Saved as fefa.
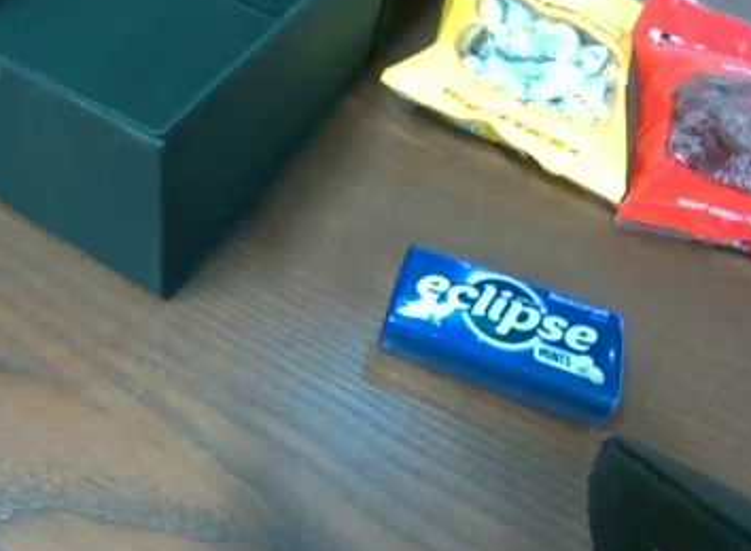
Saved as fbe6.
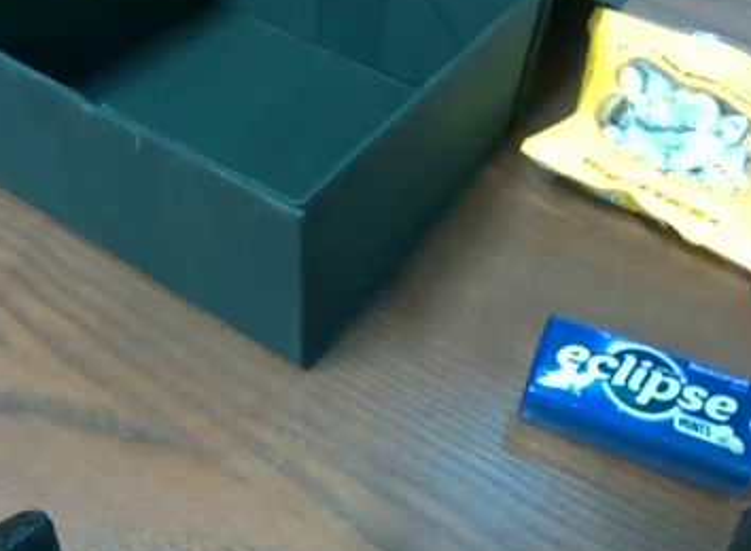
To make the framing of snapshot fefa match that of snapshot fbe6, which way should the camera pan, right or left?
left
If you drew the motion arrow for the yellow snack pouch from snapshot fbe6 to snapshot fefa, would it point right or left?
left
